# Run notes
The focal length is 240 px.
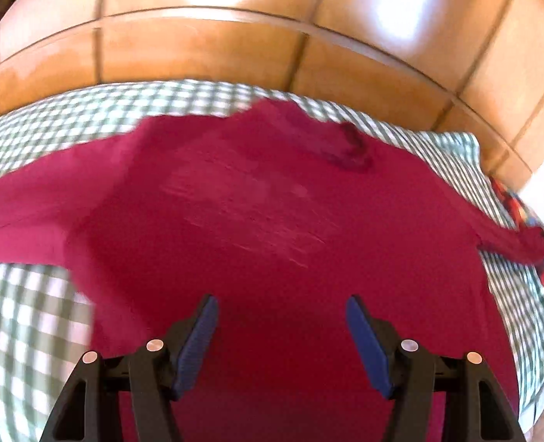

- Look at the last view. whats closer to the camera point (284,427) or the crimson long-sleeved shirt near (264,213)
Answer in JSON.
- {"result": "point (284,427)"}
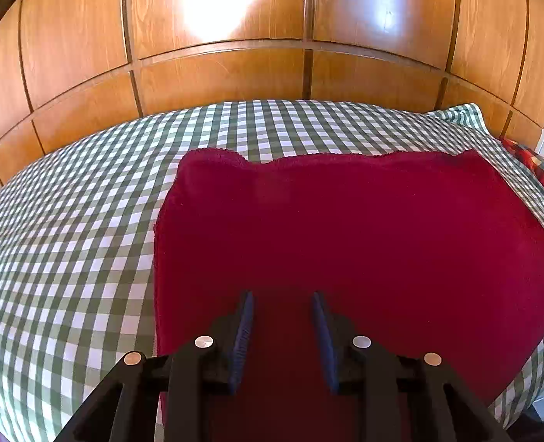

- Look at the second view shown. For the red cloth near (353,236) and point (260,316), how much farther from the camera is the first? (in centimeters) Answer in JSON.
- {"result_cm": 4.3}
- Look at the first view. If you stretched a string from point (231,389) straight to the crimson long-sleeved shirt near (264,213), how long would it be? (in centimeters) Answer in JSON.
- {"result_cm": 12.0}
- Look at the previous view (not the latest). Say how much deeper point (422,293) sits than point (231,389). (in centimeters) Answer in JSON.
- {"result_cm": 6.6}
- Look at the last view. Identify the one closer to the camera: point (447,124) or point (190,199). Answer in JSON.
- {"result": "point (190,199)"}
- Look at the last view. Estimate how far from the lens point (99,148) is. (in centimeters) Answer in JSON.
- {"result_cm": 34.5}
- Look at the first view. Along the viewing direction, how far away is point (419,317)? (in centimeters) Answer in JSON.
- {"result_cm": 15.0}
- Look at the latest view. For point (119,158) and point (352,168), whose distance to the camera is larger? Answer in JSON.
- {"result": "point (119,158)"}
